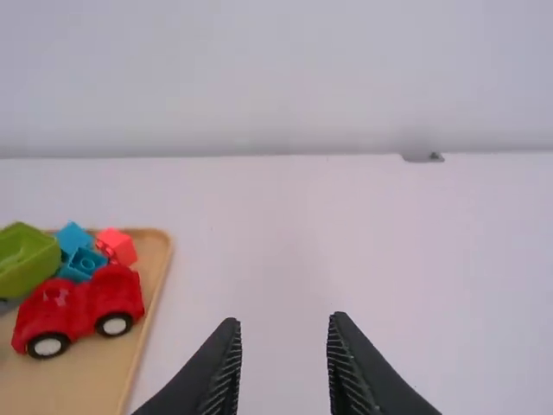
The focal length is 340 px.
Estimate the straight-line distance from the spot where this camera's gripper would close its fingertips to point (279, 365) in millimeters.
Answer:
192

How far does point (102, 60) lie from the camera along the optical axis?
48.1cm

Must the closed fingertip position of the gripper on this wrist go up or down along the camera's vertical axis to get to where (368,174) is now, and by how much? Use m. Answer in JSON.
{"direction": "up", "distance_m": 0.089}

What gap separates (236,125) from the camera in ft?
1.793

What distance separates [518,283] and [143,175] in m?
0.486

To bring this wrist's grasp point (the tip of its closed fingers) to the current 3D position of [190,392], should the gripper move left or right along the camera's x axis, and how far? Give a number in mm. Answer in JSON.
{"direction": "left", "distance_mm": 17}

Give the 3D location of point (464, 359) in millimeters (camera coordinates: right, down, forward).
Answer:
(146, 120, 270)

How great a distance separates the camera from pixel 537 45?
1.638 ft

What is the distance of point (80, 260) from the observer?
1.030 ft

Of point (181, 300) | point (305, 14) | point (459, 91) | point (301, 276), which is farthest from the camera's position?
point (459, 91)

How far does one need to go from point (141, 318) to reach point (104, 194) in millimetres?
232

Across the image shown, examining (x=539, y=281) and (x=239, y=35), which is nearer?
(x=539, y=281)

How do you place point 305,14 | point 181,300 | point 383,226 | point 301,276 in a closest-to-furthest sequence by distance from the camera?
point 181,300, point 301,276, point 383,226, point 305,14

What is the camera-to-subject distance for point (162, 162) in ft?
1.731

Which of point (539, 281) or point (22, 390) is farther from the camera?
point (539, 281)

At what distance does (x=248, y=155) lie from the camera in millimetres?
576

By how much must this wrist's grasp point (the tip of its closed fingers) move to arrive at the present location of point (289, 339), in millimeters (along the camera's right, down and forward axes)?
(4, 74, 189)

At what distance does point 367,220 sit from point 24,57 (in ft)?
1.722

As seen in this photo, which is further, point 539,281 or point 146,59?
point 146,59

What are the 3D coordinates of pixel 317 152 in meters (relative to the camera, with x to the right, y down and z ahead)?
(0.058, -0.100, 0.581)

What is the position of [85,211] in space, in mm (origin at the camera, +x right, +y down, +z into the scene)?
(-251, 1, 424)

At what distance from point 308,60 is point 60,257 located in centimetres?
40.5

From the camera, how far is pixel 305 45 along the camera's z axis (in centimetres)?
48.3

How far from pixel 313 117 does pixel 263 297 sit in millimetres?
332

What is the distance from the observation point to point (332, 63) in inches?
19.68

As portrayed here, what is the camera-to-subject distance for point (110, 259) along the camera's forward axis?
1.075 ft

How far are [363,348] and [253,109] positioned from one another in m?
0.500
